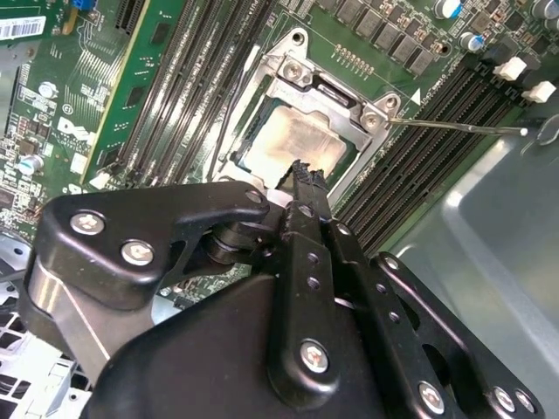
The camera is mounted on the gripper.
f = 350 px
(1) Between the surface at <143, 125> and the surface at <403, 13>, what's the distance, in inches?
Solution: 5.3 inches.
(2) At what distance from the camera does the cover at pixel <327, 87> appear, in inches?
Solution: 6.5 inches.
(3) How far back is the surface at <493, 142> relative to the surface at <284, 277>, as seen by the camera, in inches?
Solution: 4.1 inches.
